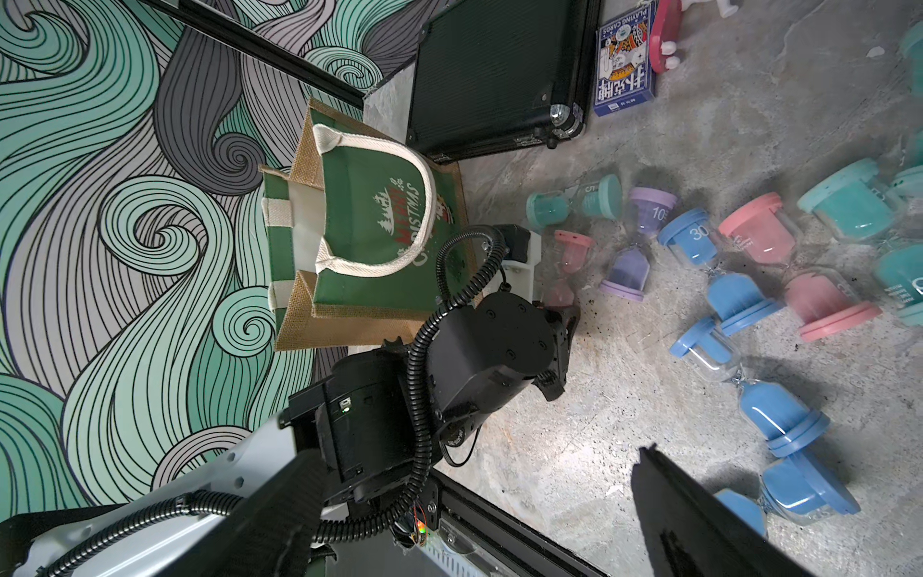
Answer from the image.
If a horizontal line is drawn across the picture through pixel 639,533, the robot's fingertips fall above it.
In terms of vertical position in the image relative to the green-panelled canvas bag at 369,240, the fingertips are further down.
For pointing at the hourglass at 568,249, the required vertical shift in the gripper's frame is down.
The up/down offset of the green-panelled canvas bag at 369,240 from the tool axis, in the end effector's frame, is 35 millimeters down.
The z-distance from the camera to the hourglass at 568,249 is 396 millimeters.
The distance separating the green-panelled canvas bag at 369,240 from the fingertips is 315 millimeters.
